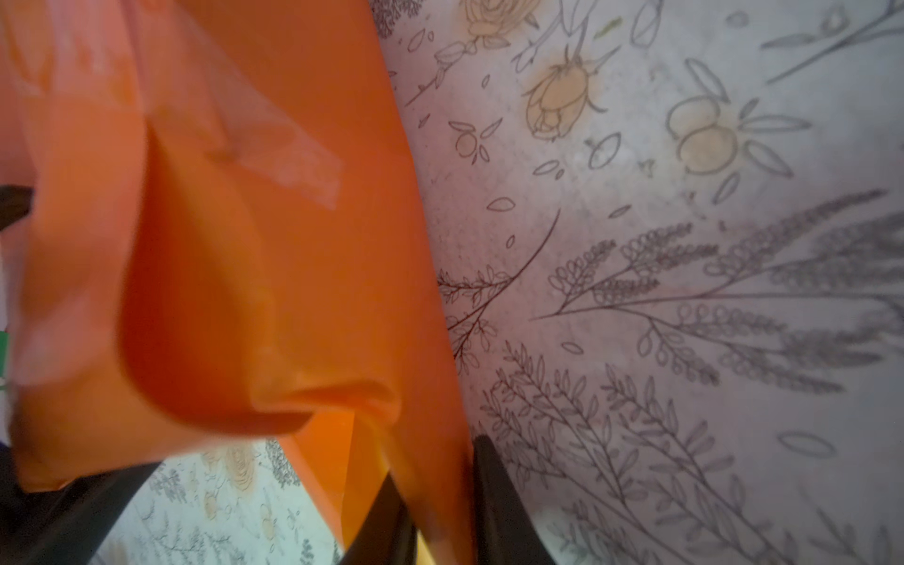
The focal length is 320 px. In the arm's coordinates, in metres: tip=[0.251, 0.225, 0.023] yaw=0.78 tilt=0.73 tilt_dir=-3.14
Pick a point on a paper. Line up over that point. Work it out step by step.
Paper: pixel (657, 151)
Where the gripper would land: (450, 456)
Error right in the image ≈ 0.053 m
Error up in the image ≈ 0.080 m
Image right, in the arm's axes = (cos(yaw), sin(yaw)) = (cos(0.78), sin(0.78)) = (0.711, 0.703)
Image up, in the arm's axes = (-sin(yaw), cos(yaw)) = (-0.703, 0.711)
Move = error right × image right + error up × image up = 0.053 × (0.711, 0.703) + 0.080 × (-0.703, 0.711) = (-0.019, 0.094) m
New position = tip + move = (0.251, 0.225) + (-0.019, 0.094) = (0.232, 0.319) m
Length of the move = √((-0.019)² + 0.094²) = 0.096 m
Lined up before moving (within 0.02 m)? 0.096 ≥ 0.02, so no
